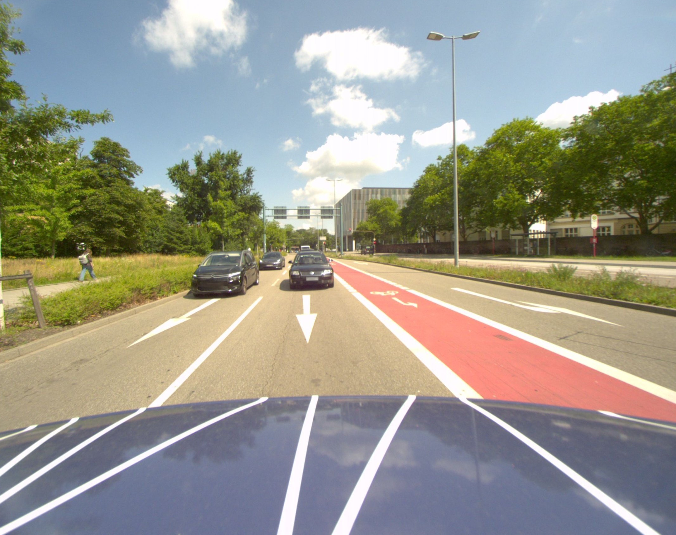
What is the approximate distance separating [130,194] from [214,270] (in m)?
21.0

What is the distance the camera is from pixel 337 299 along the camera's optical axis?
30.8 feet

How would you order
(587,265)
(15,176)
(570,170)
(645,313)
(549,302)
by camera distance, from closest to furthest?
(15,176) < (645,313) < (549,302) < (587,265) < (570,170)

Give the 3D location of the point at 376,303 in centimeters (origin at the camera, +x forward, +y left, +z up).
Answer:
(852, -107, -102)

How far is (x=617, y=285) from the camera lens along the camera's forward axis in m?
7.30

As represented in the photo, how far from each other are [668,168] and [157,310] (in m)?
39.7

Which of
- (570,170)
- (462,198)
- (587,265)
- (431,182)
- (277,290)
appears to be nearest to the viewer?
(277,290)

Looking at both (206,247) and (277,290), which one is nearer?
(277,290)

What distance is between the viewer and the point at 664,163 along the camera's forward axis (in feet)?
85.0

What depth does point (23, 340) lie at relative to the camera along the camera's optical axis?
4968 mm

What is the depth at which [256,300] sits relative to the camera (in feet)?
31.1

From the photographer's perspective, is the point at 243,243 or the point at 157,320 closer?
the point at 157,320

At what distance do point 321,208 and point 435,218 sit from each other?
69.1 feet

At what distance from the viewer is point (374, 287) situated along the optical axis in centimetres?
1177

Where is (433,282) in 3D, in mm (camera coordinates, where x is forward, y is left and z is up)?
(12507, -3926, -611)

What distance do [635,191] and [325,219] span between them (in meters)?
30.9

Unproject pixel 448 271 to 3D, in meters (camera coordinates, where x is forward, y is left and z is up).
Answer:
(14.81, -5.42, -0.17)

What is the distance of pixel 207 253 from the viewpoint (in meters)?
38.3

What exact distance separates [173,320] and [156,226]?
35756 millimetres

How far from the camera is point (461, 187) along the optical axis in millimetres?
41516

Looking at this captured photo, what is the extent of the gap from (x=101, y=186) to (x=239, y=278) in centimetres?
2266

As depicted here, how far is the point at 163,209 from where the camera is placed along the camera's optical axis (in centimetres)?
4090

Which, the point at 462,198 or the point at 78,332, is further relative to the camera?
the point at 462,198
